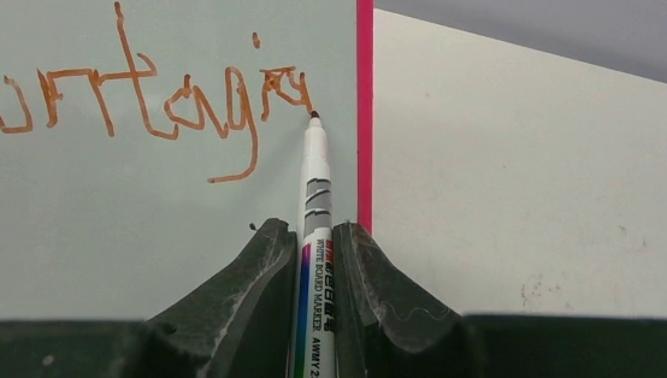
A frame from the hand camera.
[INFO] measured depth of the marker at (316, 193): 14 cm
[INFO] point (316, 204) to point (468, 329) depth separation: 10 cm
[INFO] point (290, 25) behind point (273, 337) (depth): 9 cm
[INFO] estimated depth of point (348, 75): 19 cm
